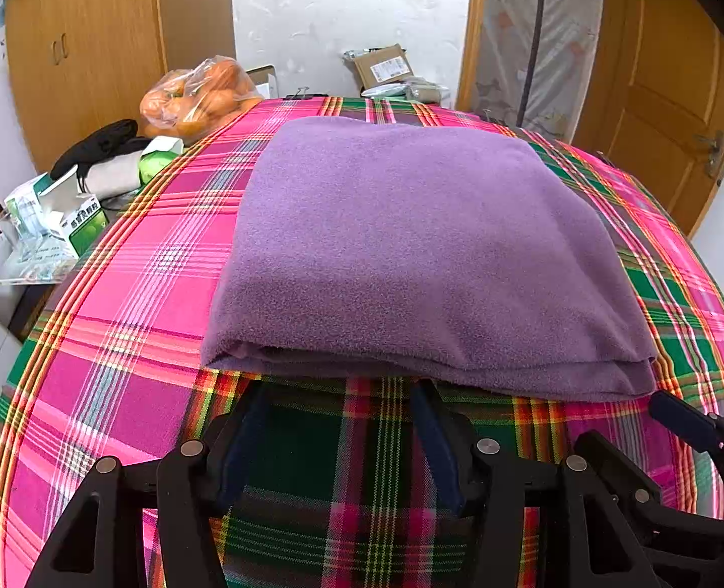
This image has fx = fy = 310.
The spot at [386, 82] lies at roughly 941 millimetres from the camera.
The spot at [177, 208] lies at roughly 213 millimetres from the camera.
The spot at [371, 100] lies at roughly 441 millimetres from the camera.
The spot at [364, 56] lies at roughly 911 millimetres from the camera.
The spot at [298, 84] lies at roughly 1075 millimetres from the camera.
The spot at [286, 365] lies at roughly 114 millimetres from the camera.
